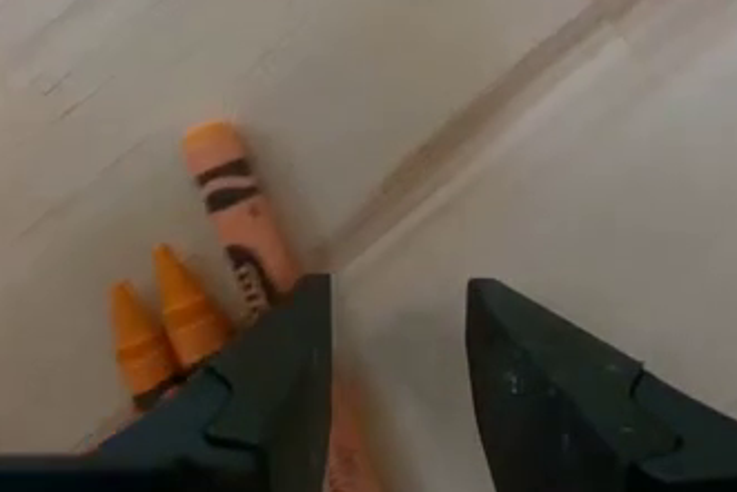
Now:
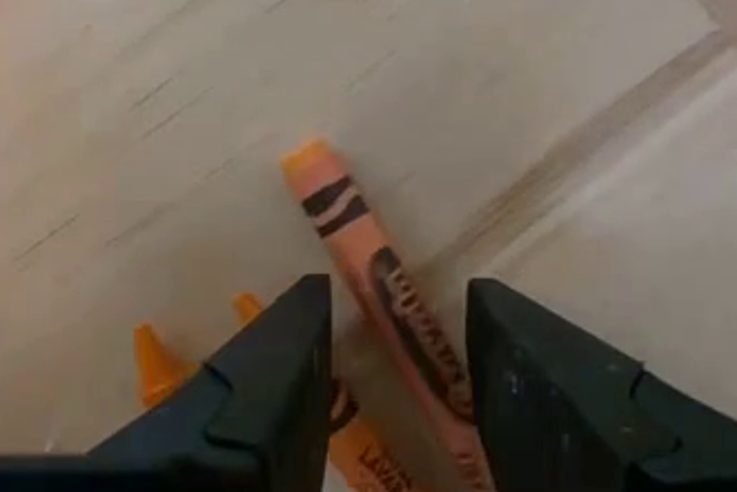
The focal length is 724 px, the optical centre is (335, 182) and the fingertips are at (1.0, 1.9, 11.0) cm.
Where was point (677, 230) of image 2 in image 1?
[562, 197]
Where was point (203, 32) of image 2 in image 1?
[104, 20]
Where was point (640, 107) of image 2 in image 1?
[523, 82]
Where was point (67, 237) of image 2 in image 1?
out of view
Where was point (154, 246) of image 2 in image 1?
[66, 231]
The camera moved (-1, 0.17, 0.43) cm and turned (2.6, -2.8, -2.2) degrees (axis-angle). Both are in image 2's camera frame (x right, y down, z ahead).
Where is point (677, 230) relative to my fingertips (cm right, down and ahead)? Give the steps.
Same point in image 1: (562, 197)
Lens distortion: small
Corrected for the turn = (562, 197) rotated by (-2.6, 2.8, 2.2) degrees = (601, 240)
Shift in x = 601 - 677 = -76 px
Pixels from centre = 601 - 335 = 266 px
Depth = (focal length · move right - pixels from centre · move ahead) / shift = (724 · (-1) - 266 · 0.43) / (-76) = (-724 - 114.38) / (-76) = -838.38 / (-76) = 11.0 cm
Right of the camera = (x - centre x) · depth / focal length = (677 - 335) · 11.0 / 724 = 5.2 cm
Down from the camera = (y - centre y) · depth / focal length = (230 - 182) · 11.0 / 724 = 0.7 cm
From the fingertips = (right, down, depth) - fingertips = (5.2, 0.7, 11.0) - (1.0, 1.9, 11.0) = (4.2, -1.2, 0.0) cm
If I closed now, would that point be between the fingertips? maybe
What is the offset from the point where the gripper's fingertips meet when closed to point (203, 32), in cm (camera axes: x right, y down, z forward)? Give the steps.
Same point in image 1: (104, 20)
Lens distortion: small
Corrected for the turn = (104, 20) rotated by (-2.6, 2.8, 2.2) degrees = (150, 48)
Shift in x = 150 - 203 = -53 px
Pixels from centre = 150 - 335 = -185 px
Depth = (focal length · move right - pixels from centre · move ahead) / shift = (724 · (-1) - (-185) · 0.43) / (-53) = (-724 - (-79.55)) / (-53) = -644.45 / (-53) = 12.2 cm
Right of the camera = (x - centre x) · depth / focal length = (203 - 335) · 12.2 / 724 = -2.2 cm
Down from the camera = (y - centre y) · depth / focal length = (32 - 182) · 12.2 / 724 = -2.5 cm
From the fingertips = (right, down, depth) - fingertips = (-2.2, -2.5, 12.2) - (1.0, 1.9, 11.0) = (-3.2, -4.4, 1.2) cm
If I closed now, would that point be between the fingertips? no
